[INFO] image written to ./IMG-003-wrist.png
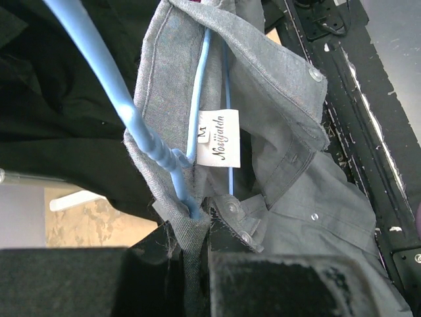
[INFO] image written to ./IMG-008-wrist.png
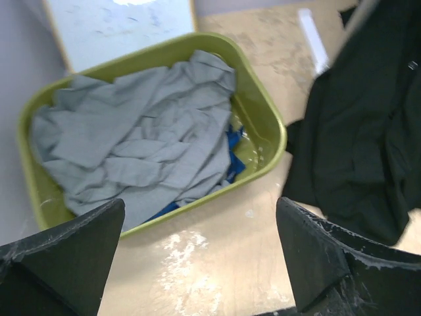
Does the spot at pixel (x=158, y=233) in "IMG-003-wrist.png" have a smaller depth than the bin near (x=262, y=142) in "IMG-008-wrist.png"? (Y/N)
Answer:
Y
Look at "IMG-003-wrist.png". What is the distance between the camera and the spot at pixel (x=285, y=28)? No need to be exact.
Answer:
~55 cm
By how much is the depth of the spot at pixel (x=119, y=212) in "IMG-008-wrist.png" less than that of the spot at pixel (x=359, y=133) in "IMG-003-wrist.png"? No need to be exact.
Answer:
31 cm
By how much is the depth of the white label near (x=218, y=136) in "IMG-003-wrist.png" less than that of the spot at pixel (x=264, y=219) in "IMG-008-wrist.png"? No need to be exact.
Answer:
38 cm
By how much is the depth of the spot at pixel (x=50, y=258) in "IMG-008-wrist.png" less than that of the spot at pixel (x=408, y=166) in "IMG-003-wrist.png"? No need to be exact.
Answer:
34 cm
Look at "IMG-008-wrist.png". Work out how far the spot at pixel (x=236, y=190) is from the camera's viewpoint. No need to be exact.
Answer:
~53 cm
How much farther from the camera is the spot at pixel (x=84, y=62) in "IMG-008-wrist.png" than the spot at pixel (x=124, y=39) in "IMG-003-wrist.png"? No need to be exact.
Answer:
12 cm
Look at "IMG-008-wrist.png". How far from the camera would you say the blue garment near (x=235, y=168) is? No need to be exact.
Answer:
~50 cm
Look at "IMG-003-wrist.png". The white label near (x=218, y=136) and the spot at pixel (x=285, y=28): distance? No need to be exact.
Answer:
~52 cm
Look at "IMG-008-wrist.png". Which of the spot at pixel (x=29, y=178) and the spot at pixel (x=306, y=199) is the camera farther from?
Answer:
the spot at pixel (x=306, y=199)
